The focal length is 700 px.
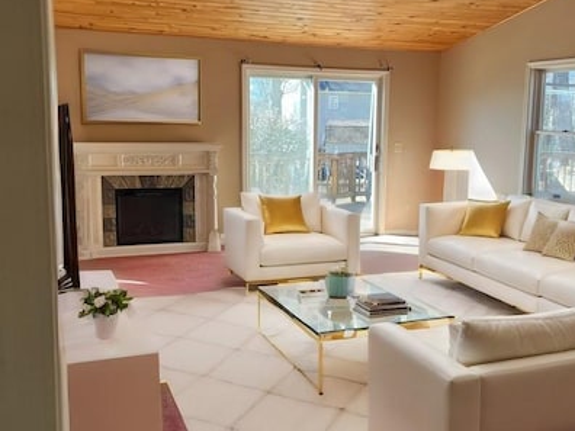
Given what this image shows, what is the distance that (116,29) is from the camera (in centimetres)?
695

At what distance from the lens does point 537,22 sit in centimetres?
649

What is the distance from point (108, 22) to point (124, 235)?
6.89 feet

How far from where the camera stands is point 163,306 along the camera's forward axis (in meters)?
5.29

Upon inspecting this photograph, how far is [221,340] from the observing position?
451 cm

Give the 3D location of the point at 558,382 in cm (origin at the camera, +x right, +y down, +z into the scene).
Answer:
(89, 55, 224)

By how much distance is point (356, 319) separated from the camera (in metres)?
3.82

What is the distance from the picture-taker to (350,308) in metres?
4.05

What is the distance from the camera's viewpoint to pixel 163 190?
735 cm

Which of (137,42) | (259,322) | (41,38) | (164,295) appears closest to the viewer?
(41,38)

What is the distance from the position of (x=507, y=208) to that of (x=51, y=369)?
528 cm

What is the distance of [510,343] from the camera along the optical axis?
7.53 feet

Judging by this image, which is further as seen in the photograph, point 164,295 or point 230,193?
point 230,193

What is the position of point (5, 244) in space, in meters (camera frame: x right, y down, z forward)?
(-0.41, 0.04, 1.05)

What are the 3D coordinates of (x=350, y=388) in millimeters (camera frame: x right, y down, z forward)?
(342, 933, 3742)

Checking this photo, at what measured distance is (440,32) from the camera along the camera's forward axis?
734cm

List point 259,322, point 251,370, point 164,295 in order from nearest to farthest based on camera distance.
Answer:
1. point 251,370
2. point 259,322
3. point 164,295

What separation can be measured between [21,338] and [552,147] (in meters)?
6.30

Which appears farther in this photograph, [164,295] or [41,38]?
[164,295]

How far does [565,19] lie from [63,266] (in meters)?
4.85

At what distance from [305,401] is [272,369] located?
1.55ft

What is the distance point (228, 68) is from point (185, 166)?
113 centimetres

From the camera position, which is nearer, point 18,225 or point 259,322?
point 18,225
